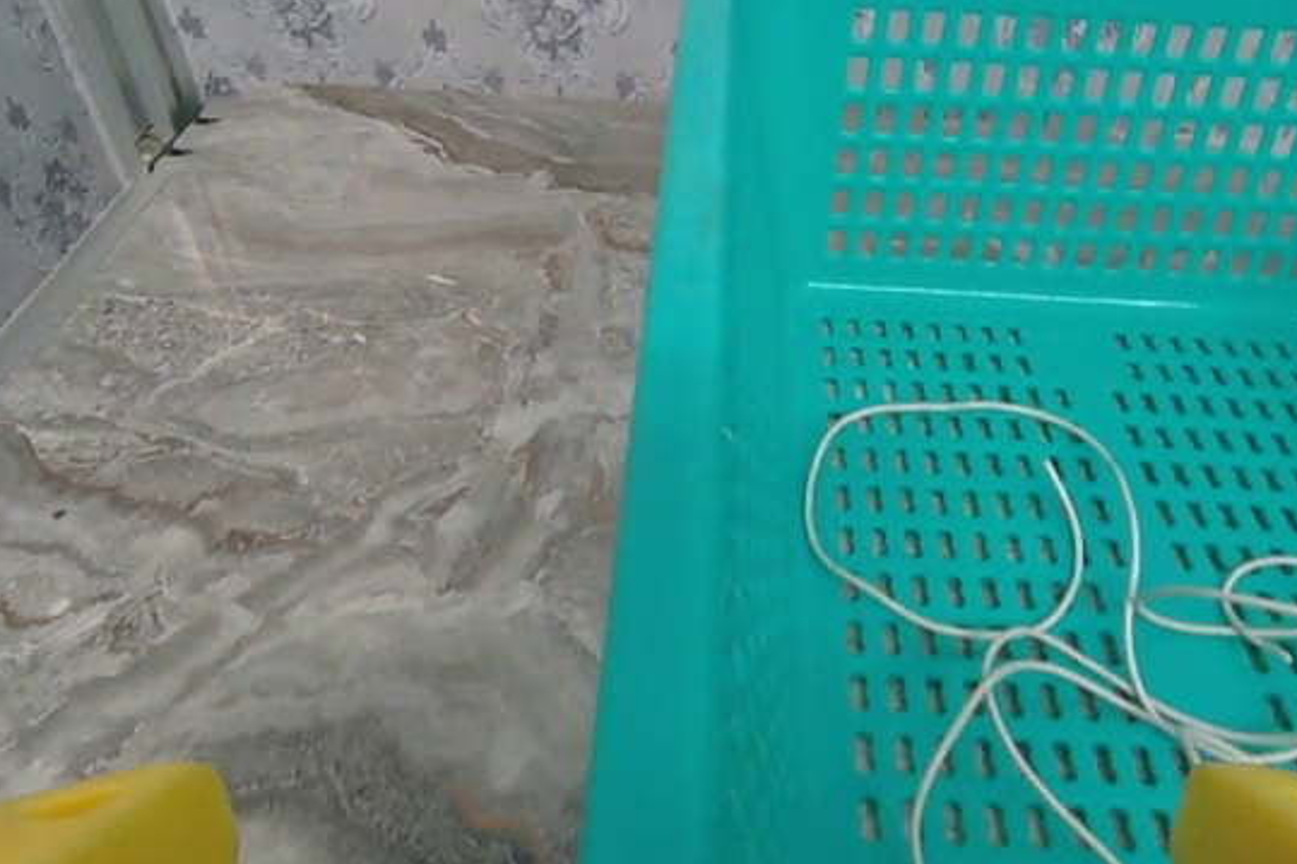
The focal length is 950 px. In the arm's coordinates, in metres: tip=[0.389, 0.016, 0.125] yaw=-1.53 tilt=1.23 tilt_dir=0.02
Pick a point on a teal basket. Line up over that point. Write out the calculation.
Teal basket: at (1120, 196)
Going straight down, the gripper lands at: (697, 832)
Gap right in the picture ≈ 0.141 m
Gap up in the picture ≈ 0.237 m
Picture right, in the arm's axes = (cos(yaw), sin(yaw)) = (cos(-1.53), sin(-1.53)) = (0.041, -0.999)
Picture up, in the arm's axes = (-sin(yaw), cos(yaw)) = (0.999, 0.041)
Move = gap right * picture right + gap up * picture up = 0.141 * (0.041, -0.999) + 0.237 * (0.999, 0.041) = (0.243, -0.131) m
New position = tip + move = (0.389, 0.016) + (0.243, -0.131) = (0.632, -0.115) m
Length of the move = sqrt(0.243^2 + (-0.131)^2) = 0.276 m
Lined up to begin with (within 0.02 m)? 0.276 >= 0.02, so no
